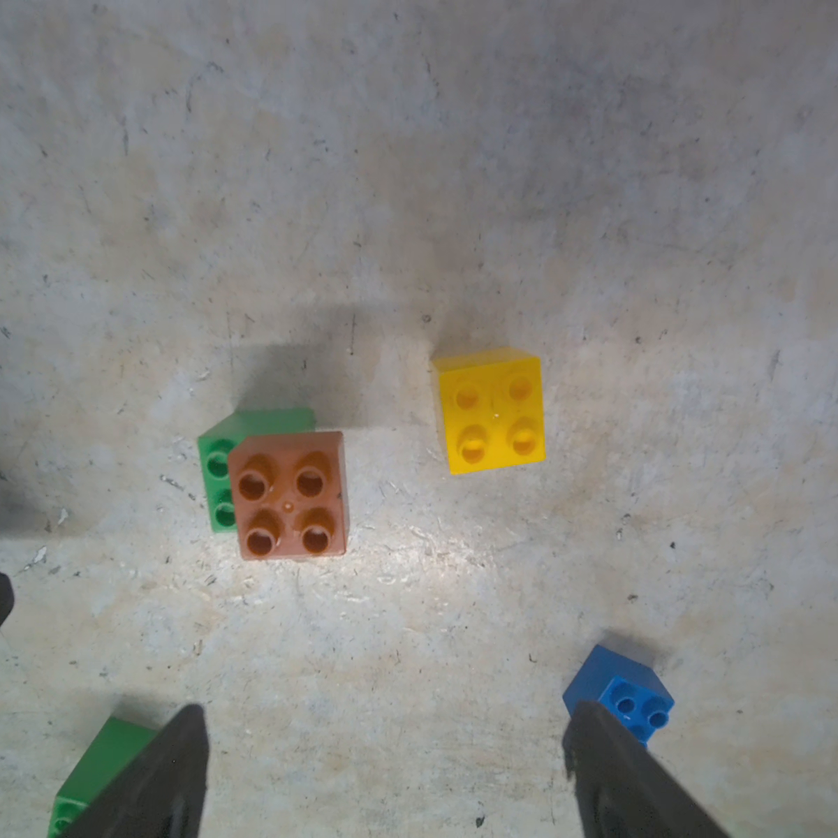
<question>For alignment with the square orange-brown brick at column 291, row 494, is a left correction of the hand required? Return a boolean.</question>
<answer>true</answer>
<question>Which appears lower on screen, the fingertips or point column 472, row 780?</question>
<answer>point column 472, row 780</answer>
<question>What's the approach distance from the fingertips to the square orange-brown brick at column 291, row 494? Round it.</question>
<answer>around 5 centimetres</answer>
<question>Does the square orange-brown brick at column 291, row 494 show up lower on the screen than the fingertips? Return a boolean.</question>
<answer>false</answer>
